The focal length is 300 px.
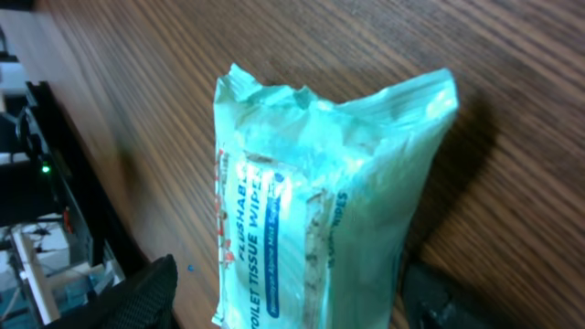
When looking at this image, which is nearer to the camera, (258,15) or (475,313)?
(475,313)

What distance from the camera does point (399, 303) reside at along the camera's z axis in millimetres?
102

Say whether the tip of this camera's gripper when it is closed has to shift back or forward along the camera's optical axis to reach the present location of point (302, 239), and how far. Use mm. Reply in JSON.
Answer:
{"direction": "back", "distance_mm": 22}

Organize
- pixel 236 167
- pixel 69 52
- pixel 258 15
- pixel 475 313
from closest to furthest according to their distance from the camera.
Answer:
pixel 475 313
pixel 236 167
pixel 258 15
pixel 69 52

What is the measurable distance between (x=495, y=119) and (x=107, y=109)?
0.271 metres

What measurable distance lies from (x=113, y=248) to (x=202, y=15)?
0.235 m

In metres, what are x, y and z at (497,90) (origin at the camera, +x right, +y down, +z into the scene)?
(0.050, -0.017, 0.070)

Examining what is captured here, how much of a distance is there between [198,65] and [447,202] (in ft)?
0.413

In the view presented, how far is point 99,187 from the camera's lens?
0.305 metres

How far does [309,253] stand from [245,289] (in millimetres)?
28

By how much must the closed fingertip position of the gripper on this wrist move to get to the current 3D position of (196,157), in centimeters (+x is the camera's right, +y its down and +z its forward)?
(-5.3, -3.8, 7.4)

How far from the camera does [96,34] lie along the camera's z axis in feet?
0.745

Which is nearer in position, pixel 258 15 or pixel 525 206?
pixel 525 206

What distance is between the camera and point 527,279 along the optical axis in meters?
0.075

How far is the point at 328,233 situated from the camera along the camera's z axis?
71 mm

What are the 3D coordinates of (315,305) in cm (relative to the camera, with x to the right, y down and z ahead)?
(0.7, 3.8, 7.8)

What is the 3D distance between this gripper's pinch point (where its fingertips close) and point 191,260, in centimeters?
13.2

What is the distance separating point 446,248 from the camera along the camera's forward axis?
87mm

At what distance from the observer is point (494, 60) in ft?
0.228

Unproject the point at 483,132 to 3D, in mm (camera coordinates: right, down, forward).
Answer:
(49, -8, 74)

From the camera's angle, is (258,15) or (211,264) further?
(211,264)

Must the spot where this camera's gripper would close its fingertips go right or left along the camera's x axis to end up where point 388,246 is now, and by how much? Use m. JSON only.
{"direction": "right", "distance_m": 0.027}

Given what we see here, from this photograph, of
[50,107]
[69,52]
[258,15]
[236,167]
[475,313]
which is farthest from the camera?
[50,107]

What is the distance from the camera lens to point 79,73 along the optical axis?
27.6cm

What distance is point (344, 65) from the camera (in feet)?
0.313

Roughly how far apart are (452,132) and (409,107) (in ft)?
0.060

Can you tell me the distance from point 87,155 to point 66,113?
6.5cm
